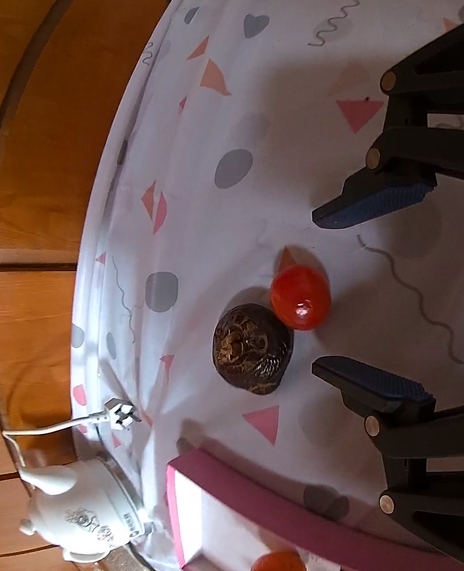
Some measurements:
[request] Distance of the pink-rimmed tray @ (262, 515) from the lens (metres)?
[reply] 0.118 m.
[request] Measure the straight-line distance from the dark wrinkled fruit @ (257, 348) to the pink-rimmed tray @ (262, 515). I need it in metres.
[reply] 0.100 m.
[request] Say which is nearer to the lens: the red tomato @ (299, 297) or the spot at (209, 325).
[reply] The red tomato @ (299, 297).
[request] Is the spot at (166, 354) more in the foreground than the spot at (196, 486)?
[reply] No.
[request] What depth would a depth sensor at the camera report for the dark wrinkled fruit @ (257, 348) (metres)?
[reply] 0.133 m.
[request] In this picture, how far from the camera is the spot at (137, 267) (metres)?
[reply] 0.233 m.
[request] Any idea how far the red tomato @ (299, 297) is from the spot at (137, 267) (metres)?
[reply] 0.160 m.
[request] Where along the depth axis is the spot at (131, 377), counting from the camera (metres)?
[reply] 0.255 m.
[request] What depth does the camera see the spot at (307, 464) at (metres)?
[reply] 0.127 m.
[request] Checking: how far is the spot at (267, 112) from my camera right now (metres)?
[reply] 0.152 m.
